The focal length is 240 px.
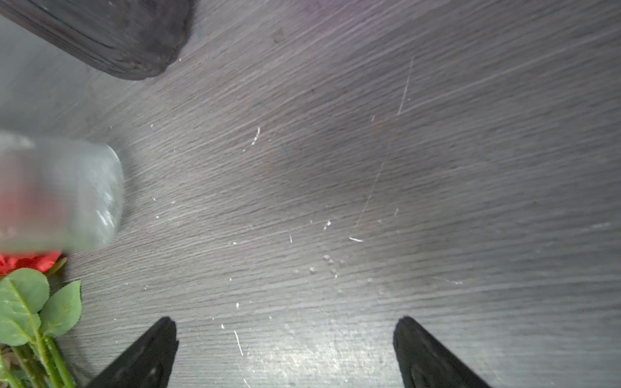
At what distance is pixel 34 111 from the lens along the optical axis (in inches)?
9.72

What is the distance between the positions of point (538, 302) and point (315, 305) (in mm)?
106

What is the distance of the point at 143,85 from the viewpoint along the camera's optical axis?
19.2 centimetres

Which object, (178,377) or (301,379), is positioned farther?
(178,377)

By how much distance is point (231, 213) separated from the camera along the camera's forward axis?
0.17 meters

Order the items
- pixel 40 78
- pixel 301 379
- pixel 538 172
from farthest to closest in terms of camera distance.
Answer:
pixel 40 78 > pixel 301 379 > pixel 538 172

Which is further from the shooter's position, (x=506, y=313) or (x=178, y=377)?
(x=178, y=377)

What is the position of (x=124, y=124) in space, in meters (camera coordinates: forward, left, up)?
(0.200, 0.166, 0.059)

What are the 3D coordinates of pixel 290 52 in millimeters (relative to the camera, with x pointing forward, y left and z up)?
(151, 13, 84)

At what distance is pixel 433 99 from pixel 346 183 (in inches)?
2.34

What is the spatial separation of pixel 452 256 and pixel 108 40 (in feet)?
0.77

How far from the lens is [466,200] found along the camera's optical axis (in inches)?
4.92

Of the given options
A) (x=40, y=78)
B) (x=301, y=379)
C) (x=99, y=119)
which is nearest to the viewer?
(x=301, y=379)

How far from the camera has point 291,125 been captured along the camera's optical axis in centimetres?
15.2

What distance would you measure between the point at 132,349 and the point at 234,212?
0.330 ft

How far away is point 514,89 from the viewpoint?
0.389 ft

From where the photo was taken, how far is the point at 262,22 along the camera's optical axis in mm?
157

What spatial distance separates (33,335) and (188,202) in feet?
0.67

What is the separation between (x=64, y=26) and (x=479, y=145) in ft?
0.77

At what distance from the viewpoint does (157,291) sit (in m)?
0.19

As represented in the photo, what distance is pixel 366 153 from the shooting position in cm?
13.9

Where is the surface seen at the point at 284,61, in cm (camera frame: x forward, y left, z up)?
(15.3, 1.8, 8.0)

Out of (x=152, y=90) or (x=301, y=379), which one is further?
(x=152, y=90)
